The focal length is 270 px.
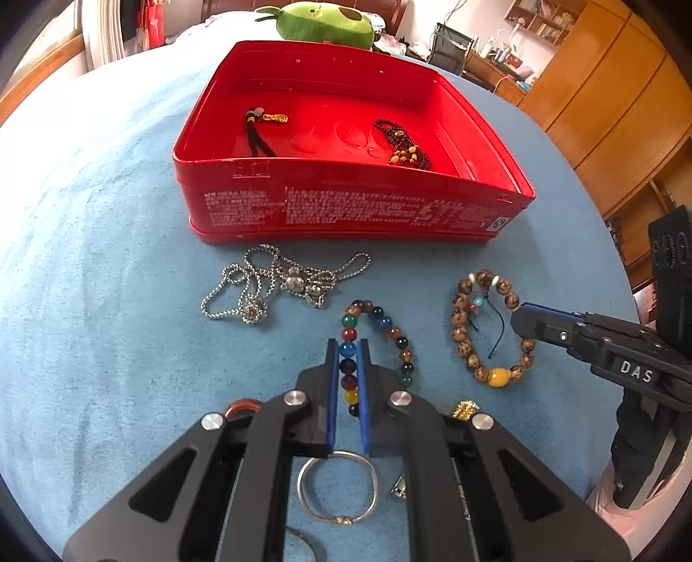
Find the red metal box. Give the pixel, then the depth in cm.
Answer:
[346,208], 14.8 cm

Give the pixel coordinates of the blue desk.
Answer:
(108, 260)

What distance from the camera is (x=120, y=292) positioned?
0.123 metres

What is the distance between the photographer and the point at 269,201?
0.131 metres

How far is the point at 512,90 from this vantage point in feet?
4.621

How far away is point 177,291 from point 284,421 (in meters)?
0.112

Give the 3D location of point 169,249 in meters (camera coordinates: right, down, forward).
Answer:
(-0.115, -0.023, 0.144)

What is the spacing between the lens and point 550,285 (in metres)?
0.231

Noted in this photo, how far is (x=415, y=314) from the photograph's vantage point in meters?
0.171

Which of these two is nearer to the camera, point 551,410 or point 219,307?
point 219,307

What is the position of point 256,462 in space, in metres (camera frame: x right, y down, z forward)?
(-0.022, 0.044, 0.052)

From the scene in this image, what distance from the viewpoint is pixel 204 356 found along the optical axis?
0.126 metres

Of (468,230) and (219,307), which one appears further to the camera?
(468,230)

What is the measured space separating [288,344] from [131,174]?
0.197m

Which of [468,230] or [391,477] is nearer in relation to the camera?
[391,477]

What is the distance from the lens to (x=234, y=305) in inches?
5.62

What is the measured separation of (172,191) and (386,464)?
0.773 ft

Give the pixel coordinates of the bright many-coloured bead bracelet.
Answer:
(400, 342)

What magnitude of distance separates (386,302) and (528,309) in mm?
96

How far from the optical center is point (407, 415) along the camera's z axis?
0.071 m
